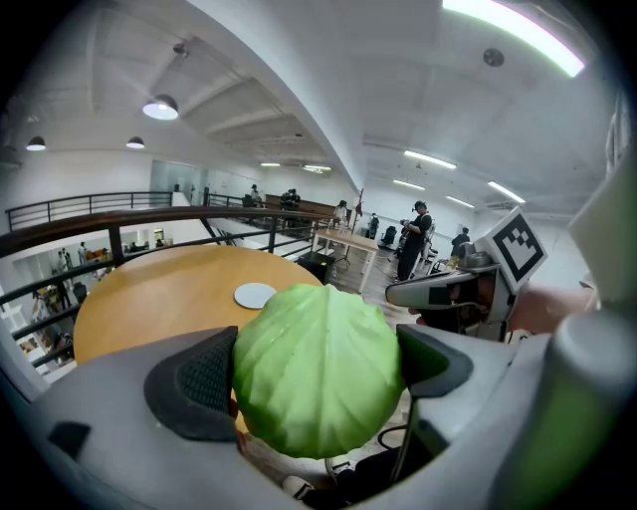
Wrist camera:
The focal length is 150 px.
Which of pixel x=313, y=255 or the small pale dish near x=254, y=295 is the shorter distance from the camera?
It looks like the small pale dish near x=254, y=295 is nearer.
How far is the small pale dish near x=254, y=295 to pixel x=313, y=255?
My estimate is 5.1 ft.
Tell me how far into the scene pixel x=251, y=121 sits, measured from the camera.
Close to 11.8 ft.
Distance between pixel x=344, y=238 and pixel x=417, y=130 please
Somewhere around 11.5 ft.
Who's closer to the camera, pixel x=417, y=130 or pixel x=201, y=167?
Pretty sure it's pixel x=417, y=130.
